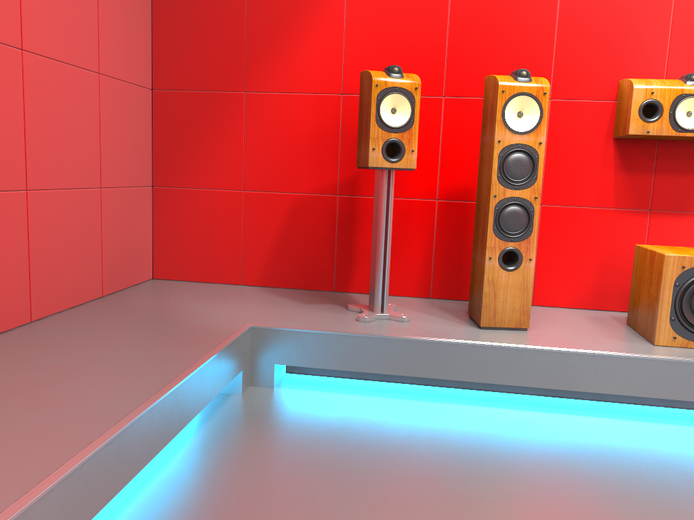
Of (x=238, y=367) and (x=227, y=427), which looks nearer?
(x=227, y=427)

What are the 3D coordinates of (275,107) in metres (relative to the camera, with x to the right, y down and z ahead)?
(-0.36, -0.77, 3.04)

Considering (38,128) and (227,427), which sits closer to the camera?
(227,427)

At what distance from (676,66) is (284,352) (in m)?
2.18

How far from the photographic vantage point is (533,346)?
225 cm

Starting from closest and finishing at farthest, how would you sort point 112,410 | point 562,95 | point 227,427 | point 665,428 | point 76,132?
point 112,410 → point 227,427 → point 665,428 → point 76,132 → point 562,95

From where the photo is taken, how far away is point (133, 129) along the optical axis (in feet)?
9.72

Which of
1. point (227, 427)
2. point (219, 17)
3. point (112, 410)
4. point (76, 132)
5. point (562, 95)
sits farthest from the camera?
point (219, 17)

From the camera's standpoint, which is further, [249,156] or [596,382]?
[249,156]

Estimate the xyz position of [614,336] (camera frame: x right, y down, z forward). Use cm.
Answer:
(109, 31, 246)

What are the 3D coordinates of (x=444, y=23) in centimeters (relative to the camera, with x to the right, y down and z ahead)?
(47, -113, 287)

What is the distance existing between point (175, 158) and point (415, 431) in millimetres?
1938

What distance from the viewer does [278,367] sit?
2.45 meters

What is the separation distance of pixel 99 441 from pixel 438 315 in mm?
1668

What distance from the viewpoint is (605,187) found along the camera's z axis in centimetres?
286

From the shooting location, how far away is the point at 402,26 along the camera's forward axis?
9.51ft

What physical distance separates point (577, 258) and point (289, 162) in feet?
4.94

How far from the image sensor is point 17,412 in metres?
1.47

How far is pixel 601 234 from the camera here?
2894 mm

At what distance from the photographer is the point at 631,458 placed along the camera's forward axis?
6.29 feet

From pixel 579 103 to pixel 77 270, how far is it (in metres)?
2.39

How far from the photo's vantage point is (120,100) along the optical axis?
282cm

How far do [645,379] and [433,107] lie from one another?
60.7 inches
